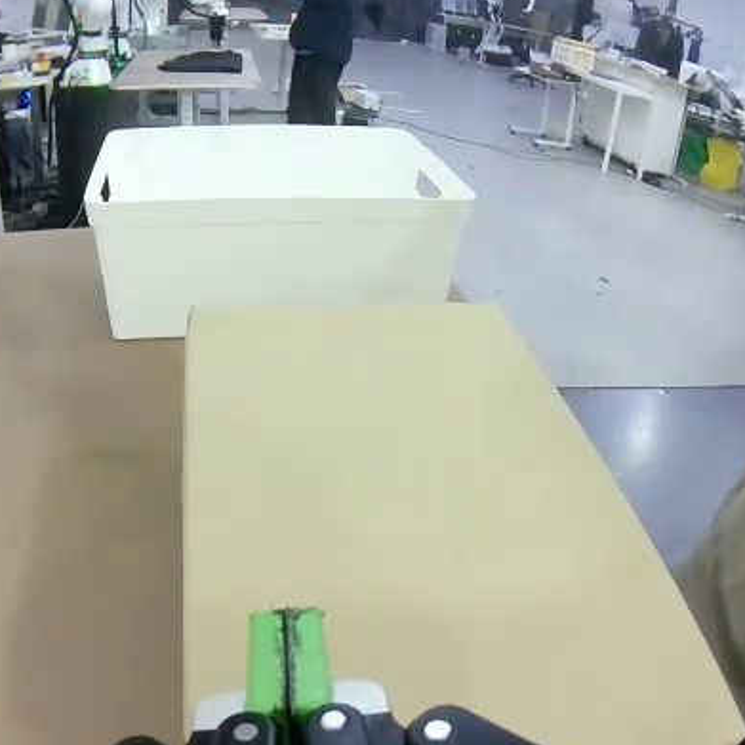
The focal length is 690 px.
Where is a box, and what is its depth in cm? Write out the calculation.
Position in the image: (294, 216)
Edges: (97, 236), (468, 215)
Apparent size = sqrt((468 - 97)**2 + (236 - 215)**2) = 372 px
Real size ~ 33.1 cm
Distance = focal length * real size / apparent size = 690 * 33.1 / 372 = 61.4 cm
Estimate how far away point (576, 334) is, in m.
2.67
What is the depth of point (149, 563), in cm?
43.6
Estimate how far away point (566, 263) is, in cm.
323.7
